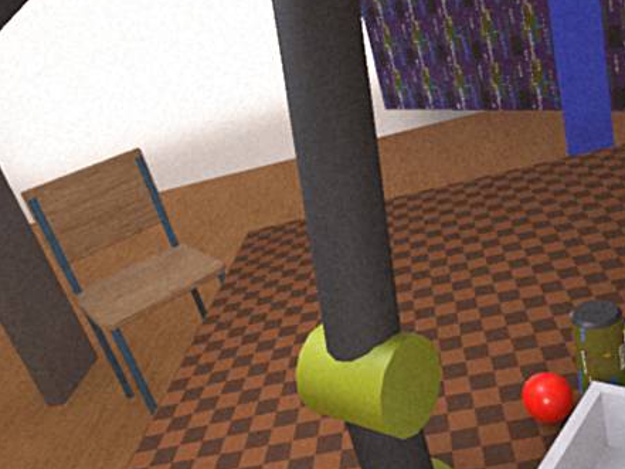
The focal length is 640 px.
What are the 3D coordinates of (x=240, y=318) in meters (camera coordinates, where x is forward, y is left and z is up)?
(1.198, 0.133, -0.156)

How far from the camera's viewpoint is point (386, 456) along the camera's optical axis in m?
0.573

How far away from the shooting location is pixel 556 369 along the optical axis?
2.605 ft

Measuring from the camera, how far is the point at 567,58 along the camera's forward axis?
214.6cm

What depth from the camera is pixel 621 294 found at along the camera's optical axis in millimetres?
901

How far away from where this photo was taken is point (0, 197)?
250.4cm

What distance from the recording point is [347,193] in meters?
0.509

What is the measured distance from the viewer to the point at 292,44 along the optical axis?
1.617 feet

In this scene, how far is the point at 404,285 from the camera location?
1123 mm

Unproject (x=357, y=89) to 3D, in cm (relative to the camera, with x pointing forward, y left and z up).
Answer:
(50.0, -3.6, 11.2)

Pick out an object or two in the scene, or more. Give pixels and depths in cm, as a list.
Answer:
- can (600, 345): 64.1 cm
- ball (547, 397): 68.5 cm
